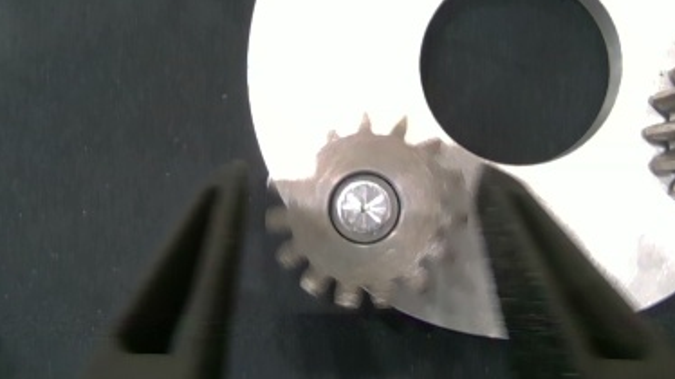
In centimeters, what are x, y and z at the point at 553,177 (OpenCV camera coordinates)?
(5.2, -0.3, 14.6)

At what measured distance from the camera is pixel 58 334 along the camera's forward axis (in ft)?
0.509

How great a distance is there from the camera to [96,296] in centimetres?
15.5

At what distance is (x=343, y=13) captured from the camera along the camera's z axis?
14.5 centimetres

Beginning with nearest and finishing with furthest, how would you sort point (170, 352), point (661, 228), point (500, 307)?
point (170, 352) → point (500, 307) → point (661, 228)

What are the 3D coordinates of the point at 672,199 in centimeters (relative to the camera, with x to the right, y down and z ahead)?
(8.1, 0.2, 14.6)

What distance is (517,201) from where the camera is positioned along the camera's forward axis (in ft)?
0.365

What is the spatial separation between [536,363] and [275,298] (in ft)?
0.265

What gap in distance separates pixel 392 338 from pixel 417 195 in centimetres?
5.4

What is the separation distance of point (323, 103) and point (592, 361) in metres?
0.089

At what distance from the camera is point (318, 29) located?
0.146 metres

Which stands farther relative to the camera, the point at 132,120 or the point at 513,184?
the point at 132,120

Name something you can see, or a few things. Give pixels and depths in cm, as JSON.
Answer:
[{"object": "dark mat", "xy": [6, 92], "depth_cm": 15.5}, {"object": "gear", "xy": [363, 212], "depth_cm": 11.9}]

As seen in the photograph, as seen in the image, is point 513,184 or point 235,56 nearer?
point 513,184

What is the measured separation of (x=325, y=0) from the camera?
5.73 inches

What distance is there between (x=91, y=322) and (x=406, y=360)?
0.282 feet

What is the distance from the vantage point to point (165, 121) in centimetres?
15.6

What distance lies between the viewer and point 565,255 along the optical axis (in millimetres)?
98
